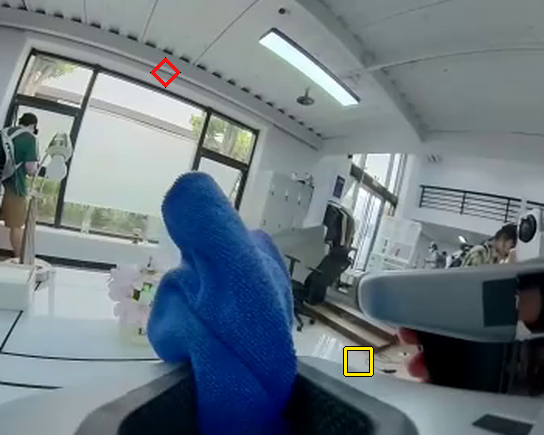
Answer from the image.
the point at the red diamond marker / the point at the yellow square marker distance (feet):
13.7
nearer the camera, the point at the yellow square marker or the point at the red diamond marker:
point at the yellow square marker
